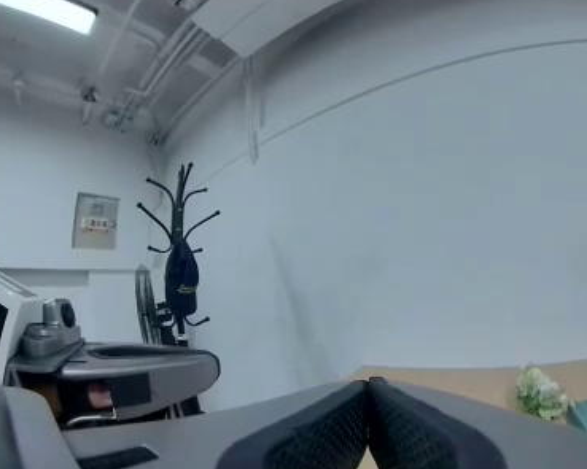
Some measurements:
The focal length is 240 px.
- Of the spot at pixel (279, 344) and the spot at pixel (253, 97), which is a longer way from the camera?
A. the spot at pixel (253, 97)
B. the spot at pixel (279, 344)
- A.
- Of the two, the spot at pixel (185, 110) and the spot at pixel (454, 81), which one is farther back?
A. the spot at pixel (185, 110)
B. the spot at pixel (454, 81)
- A.
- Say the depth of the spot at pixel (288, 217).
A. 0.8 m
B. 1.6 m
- B.
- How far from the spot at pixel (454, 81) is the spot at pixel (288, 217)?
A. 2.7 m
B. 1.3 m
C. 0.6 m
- B.
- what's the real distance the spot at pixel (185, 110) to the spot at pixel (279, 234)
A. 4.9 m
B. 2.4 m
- B.
